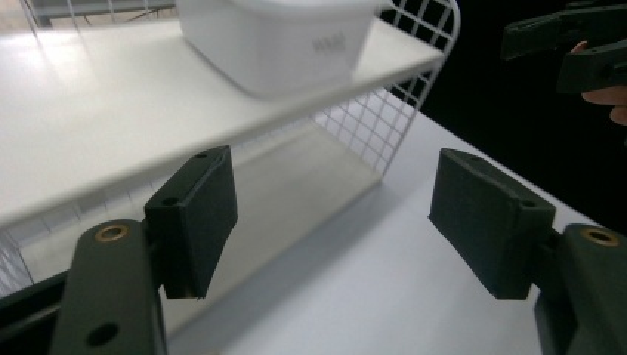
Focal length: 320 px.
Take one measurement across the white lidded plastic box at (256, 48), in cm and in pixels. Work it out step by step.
True size ≈ 13.4 cm
Opposite edges: (195, 48), (363, 48)
Size in pixels = 363 - 195 = 168 px
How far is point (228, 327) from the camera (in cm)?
29.6
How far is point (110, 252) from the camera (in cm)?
6.3
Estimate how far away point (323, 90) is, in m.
0.242
